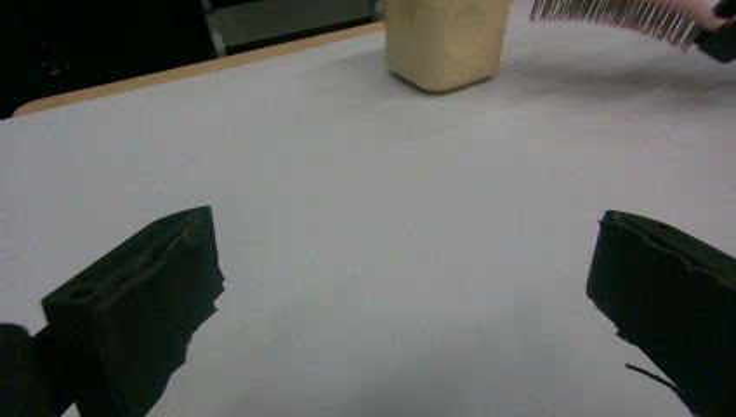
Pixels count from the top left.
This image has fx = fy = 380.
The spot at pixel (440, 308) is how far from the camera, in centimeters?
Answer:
16.6
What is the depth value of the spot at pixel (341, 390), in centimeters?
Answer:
14.2
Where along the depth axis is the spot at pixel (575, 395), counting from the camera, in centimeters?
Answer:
13.6
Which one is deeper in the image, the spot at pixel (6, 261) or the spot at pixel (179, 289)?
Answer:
spot at pixel (6, 261)
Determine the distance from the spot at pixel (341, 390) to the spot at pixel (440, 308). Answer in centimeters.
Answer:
5.4
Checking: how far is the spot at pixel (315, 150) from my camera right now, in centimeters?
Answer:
26.6
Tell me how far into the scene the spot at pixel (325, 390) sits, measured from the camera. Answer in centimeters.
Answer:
14.2
